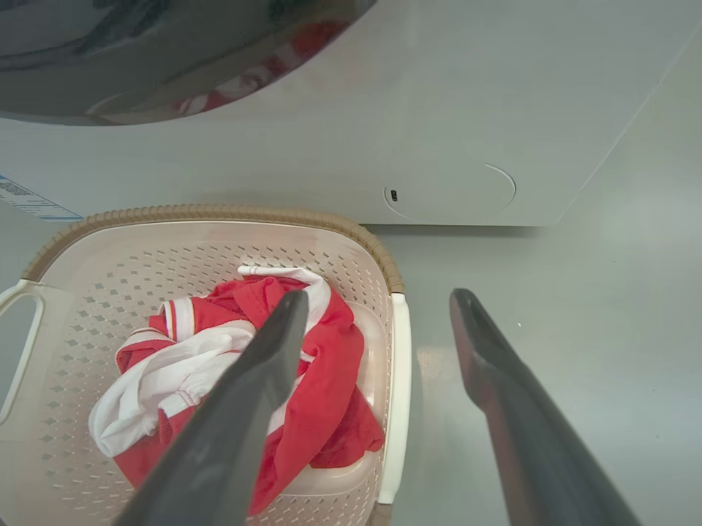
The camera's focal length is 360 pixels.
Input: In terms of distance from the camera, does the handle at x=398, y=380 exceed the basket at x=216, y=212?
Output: No.
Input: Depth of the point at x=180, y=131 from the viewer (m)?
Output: It's roughly 0.269 m from the lens.
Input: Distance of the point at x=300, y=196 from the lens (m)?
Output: The camera is 0.333 m from the point at x=300, y=196.
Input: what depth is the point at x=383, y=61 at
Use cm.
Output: The point at x=383, y=61 sits about 19.6 cm away.
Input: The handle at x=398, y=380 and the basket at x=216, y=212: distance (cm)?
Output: About 17.3 cm apart.
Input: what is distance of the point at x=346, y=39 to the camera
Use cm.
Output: Estimated at 18.6 cm.
